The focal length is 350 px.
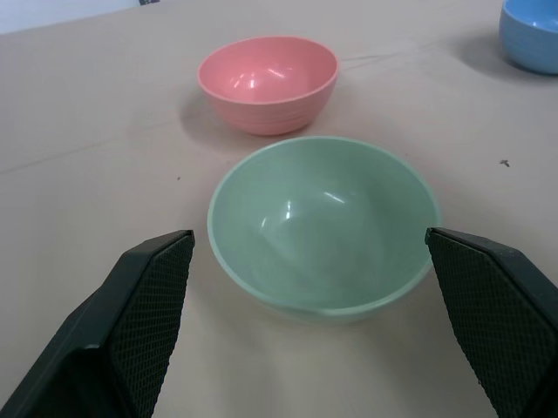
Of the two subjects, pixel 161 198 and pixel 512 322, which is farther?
pixel 161 198

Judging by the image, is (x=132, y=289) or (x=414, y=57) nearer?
(x=132, y=289)

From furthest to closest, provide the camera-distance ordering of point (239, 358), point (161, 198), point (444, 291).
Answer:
point (161, 198)
point (239, 358)
point (444, 291)

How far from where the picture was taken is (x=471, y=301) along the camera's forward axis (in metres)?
0.080

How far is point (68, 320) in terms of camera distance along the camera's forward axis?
0.061 metres

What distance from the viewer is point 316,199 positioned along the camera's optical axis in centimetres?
25.3

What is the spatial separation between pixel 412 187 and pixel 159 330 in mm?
178

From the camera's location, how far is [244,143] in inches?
13.01

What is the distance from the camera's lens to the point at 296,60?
1.187ft

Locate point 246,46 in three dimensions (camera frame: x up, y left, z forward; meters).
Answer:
(0.173, 0.034, 0.359)

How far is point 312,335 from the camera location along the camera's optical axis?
0.659 feet

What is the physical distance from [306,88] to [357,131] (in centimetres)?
7.5

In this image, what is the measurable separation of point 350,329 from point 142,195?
202 mm

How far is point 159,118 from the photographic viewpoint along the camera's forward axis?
0.375 metres

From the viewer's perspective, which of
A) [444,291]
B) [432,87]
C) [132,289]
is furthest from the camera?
[432,87]

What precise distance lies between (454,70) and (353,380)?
37.0 centimetres

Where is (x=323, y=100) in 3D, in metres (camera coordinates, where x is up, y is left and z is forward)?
(0.097, -0.038, 0.299)

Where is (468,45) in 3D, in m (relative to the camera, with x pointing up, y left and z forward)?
(0.212, -0.242, 0.433)

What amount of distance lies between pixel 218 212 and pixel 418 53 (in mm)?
367

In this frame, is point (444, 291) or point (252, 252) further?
point (252, 252)

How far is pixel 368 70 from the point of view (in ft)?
1.340

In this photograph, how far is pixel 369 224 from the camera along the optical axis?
0.240 m

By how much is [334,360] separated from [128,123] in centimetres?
32.2
